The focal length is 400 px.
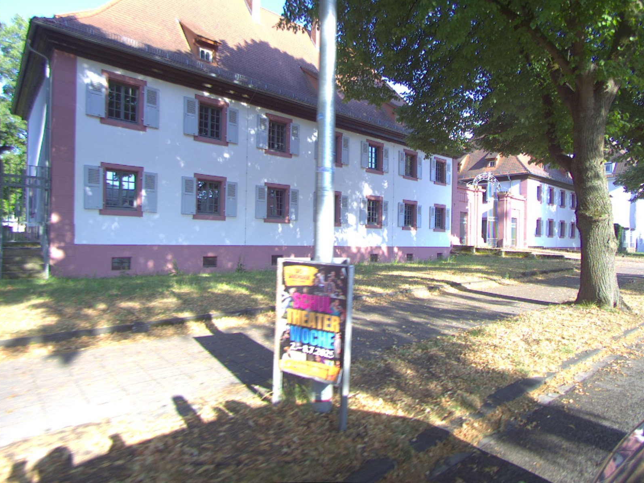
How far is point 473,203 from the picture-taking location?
96.2 ft

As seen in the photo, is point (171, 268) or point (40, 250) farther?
point (171, 268)

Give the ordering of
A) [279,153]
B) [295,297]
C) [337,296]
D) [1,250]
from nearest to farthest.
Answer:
[295,297] < [337,296] < [1,250] < [279,153]

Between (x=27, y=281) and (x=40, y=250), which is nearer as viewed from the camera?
(x=27, y=281)

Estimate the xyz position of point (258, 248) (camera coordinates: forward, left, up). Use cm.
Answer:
(1701, 272, -27)

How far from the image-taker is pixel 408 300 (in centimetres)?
836

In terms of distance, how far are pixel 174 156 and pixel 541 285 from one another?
12.9m

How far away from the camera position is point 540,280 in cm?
1279

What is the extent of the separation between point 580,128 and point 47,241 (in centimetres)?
1360

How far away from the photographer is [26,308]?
6.04 m

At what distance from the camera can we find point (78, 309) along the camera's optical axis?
19.7ft

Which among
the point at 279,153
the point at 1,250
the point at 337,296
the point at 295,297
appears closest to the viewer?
the point at 295,297

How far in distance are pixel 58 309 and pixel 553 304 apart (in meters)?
8.74

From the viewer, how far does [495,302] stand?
852 cm

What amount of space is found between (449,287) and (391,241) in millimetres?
12631

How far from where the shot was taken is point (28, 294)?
7375mm

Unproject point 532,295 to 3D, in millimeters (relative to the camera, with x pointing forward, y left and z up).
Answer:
(9593, -5010, -1234)

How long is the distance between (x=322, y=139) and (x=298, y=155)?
609 inches

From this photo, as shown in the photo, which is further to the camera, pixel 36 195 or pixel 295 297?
pixel 36 195

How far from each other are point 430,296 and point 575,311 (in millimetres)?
2768

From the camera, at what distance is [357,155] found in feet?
68.7

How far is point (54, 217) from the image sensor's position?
40.2 ft

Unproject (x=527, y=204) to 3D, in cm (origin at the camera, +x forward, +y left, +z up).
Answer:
(3503, -1791, 313)
